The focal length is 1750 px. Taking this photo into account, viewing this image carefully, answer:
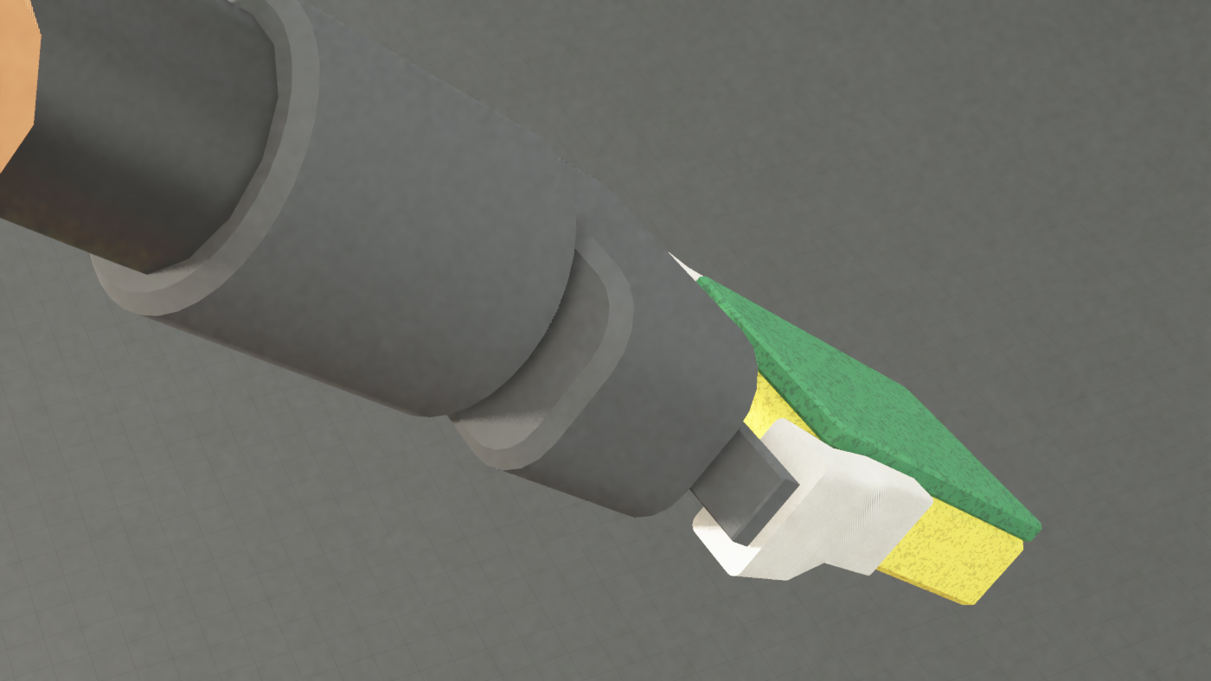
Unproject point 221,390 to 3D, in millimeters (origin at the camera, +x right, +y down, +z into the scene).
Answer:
(-206, 27, 937)

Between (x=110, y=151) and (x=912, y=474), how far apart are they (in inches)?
8.34

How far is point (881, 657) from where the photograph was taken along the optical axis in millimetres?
832

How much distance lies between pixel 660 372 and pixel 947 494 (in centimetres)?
12.3

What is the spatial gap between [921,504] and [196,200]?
7.45 inches

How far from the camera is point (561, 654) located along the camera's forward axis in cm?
82.0

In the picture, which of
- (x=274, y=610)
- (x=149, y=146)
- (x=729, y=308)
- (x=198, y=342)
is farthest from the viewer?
(x=198, y=342)

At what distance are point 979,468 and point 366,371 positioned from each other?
8.05 inches

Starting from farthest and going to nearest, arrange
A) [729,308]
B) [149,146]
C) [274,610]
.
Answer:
[274,610], [729,308], [149,146]

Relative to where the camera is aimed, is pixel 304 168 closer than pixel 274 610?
Yes

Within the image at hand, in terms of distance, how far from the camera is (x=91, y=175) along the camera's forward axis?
257 mm

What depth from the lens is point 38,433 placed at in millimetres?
905

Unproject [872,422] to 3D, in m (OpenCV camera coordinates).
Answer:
(0.062, 0.019, 0.405)

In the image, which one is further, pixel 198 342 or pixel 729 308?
pixel 198 342

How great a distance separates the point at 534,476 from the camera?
32.3 cm

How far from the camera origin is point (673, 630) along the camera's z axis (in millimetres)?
835

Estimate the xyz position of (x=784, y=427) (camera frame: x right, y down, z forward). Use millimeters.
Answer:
(35, 17, 343)

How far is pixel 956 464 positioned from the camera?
0.43 metres

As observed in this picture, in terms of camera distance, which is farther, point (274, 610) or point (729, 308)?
point (274, 610)

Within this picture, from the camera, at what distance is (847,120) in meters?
1.17

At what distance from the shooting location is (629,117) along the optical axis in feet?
3.79

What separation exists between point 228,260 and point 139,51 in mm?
36
